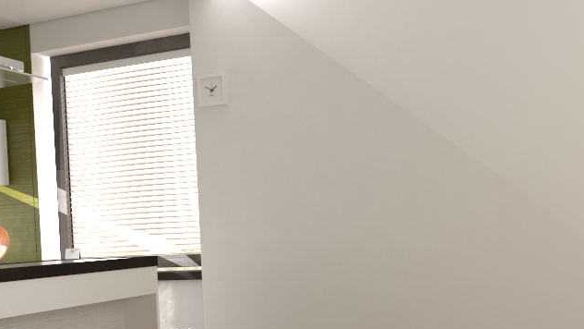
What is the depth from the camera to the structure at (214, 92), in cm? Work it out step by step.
Edges: (212, 75), (212, 106)
Actual size across the view ≈ 17.6 cm
Size in pixels = 106 - 75 = 31 px
Focal length ≈ 820 px
Distance = focal length * actual size / size in pixels = 820 * 17.6 / 31 = 465.5 cm
